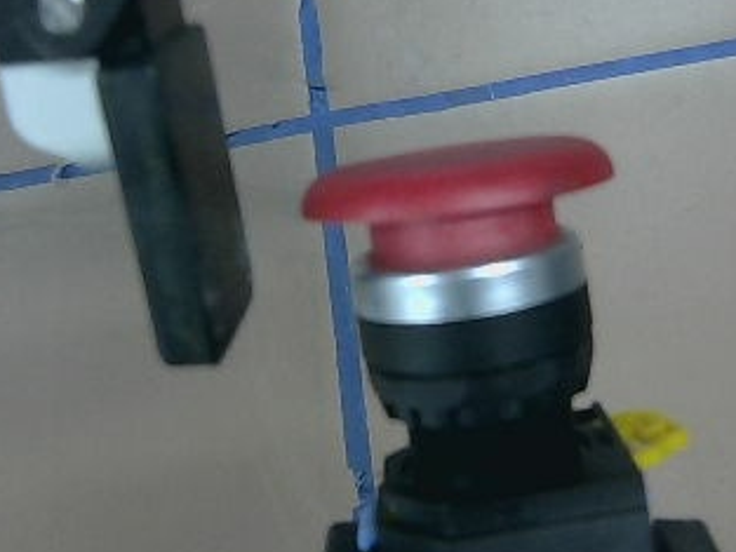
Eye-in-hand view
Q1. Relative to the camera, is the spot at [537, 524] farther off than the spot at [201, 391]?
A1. No

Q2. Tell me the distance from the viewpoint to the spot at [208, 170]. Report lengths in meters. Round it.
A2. Roughly 0.13 metres

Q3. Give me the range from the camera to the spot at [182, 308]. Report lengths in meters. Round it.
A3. Roughly 0.13 metres

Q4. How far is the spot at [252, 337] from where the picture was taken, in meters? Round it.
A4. Roughly 0.48 metres

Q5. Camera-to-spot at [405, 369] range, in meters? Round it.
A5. Roughly 0.13 metres

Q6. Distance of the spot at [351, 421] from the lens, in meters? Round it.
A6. Roughly 0.46 metres

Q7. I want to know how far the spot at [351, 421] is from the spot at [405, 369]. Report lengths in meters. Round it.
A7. Roughly 0.33 metres

